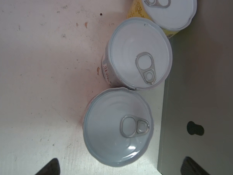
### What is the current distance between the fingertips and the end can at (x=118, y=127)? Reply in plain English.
Distance from the claw tips to the end can at (x=118, y=127) is estimated at 0.041 meters.

